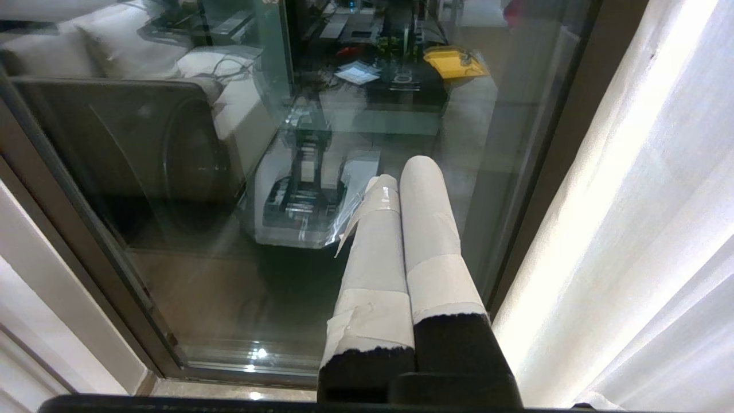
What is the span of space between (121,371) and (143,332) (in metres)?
0.134

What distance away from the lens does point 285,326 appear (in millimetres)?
1099

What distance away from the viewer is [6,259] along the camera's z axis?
773 mm

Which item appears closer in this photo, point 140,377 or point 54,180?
point 54,180

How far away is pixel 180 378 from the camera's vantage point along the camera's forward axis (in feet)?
4.185

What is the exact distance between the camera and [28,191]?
0.779 m

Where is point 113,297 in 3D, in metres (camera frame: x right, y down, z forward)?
(-0.719, 0.246, 1.025)

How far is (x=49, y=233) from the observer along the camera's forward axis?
2.772 feet

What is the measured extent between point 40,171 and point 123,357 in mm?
682

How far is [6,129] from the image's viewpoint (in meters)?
0.679

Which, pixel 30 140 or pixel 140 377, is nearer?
pixel 30 140

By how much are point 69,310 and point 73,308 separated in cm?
1.1

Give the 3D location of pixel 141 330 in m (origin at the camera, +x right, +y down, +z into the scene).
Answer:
(-0.715, 0.379, 1.145)

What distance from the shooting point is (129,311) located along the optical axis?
42.25 inches

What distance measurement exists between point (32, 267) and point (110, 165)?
33.6 cm

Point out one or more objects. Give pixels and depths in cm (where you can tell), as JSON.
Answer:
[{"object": "bottom door track", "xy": [229, 355], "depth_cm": 124.1}, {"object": "glass", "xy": [200, 257]}]

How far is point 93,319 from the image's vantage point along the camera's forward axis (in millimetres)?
1014
